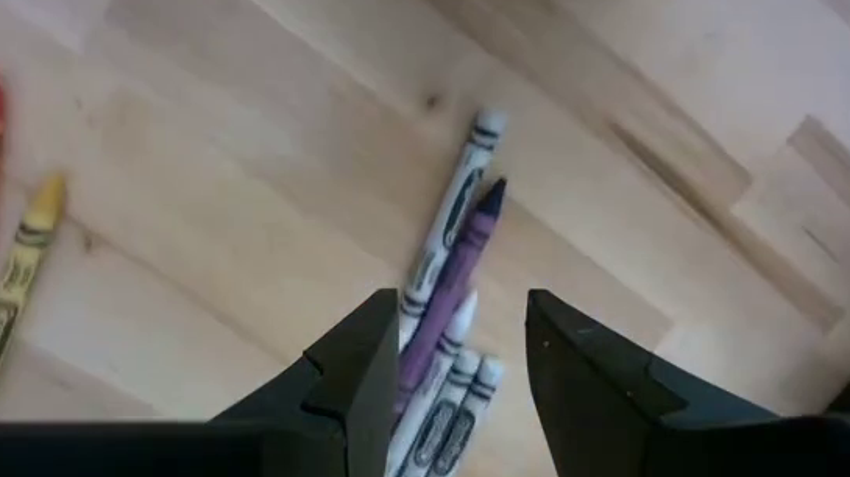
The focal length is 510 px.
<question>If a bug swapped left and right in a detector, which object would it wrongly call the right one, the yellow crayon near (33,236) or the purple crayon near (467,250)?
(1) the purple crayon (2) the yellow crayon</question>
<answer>2</answer>
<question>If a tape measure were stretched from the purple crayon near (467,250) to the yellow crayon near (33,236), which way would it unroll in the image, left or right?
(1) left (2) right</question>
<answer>1</answer>
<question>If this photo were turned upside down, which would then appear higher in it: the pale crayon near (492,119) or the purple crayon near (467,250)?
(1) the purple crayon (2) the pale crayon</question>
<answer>1</answer>
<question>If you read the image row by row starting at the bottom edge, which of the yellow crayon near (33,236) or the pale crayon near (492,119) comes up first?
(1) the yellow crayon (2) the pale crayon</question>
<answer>1</answer>
